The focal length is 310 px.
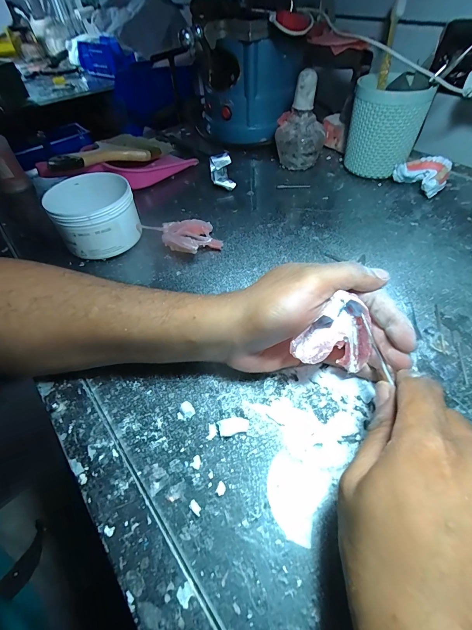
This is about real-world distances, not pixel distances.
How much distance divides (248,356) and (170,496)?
104mm

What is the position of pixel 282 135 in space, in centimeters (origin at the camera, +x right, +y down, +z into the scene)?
(6.9, -26.3, 45.0)

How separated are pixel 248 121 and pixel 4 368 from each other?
0.500 meters

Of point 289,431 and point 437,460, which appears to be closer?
point 437,460

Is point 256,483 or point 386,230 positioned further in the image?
point 386,230

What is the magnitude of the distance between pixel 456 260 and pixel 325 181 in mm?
214

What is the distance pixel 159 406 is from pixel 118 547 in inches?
3.40

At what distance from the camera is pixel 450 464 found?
4.73 inches

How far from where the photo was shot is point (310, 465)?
205mm

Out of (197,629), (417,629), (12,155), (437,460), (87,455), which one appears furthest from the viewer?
(12,155)

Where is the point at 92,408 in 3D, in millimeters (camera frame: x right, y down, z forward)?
(-112, 73, 239)

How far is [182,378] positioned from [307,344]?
0.344 feet

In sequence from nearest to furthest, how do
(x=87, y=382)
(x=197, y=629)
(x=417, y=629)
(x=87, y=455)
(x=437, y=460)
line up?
(x=417, y=629)
(x=437, y=460)
(x=197, y=629)
(x=87, y=455)
(x=87, y=382)

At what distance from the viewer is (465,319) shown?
10.93 inches

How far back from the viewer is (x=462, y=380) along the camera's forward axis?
23.9 centimetres

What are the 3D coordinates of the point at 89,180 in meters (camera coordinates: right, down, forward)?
(-0.174, -0.160, 0.363)

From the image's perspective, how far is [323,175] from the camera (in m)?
0.468

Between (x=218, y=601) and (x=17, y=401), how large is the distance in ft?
3.549

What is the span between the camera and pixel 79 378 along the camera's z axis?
255 millimetres

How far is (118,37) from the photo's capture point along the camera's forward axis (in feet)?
2.756

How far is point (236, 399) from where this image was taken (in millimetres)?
236

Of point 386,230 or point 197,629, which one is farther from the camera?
point 386,230

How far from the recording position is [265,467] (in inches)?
8.02
